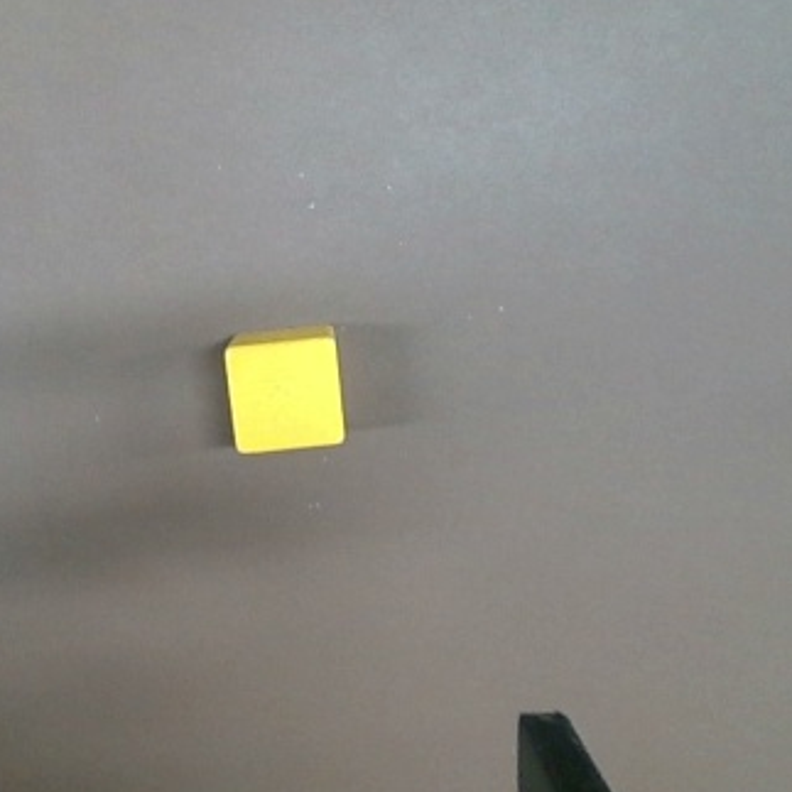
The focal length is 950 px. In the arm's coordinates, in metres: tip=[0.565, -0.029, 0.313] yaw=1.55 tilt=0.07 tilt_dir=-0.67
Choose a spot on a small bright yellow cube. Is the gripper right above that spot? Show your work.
Small bright yellow cube: pixel (283, 373)
Going straight down, the gripper lands at: (300, 411)
Gap right in the picture ≈ -0.007 m
Gap up in the picture ≈ 0.018 m
Picture right, in the arm's axes = (cos(yaw), sin(yaw)) = (cos(1.55), sin(1.55)) = (0.021, 1.000)
Picture up, in the arm's axes = (-sin(yaw), cos(yaw)) = (-1.000, 0.021)
Move = gap right · picture right + gap up · picture up = -0.007 · (0.021, 1.000) + 0.018 · (-1.000, 0.021) = (-0.018, -0.007) m
Goal = tip + move = (0.565, -0.029) + (-0.018, -0.007) = (0.547, -0.036) m
Length of the move = √((-0.018)² + (-0.007)²) = 0.019 m
Lined up (within 0.02 m)? 0.019 < 0.02, so yes
